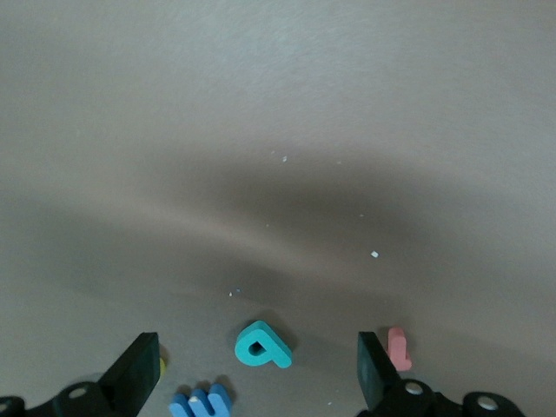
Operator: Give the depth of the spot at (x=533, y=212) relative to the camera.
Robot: 170 mm
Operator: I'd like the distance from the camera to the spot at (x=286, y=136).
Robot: 167 mm
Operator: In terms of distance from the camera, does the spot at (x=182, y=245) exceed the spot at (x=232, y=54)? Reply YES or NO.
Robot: YES
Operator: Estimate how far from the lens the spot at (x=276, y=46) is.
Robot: 155 mm
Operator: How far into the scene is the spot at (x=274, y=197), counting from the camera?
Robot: 177 mm
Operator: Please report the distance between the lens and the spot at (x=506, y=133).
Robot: 160 mm
